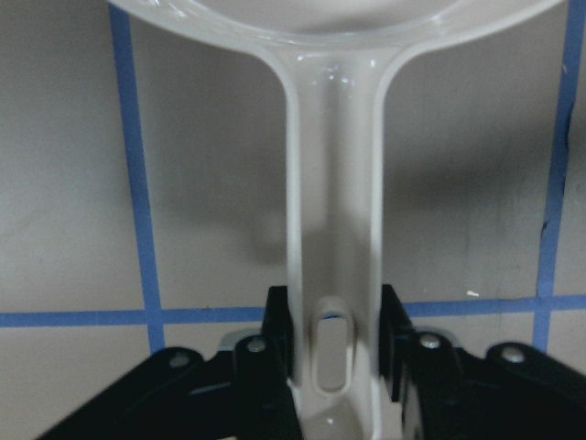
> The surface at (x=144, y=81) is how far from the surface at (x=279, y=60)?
104 millimetres.
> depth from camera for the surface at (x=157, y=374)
98 millimetres.
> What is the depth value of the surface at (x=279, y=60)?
153 millimetres.
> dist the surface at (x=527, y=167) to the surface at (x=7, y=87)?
285 millimetres.
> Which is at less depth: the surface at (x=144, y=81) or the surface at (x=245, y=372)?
The surface at (x=245, y=372).
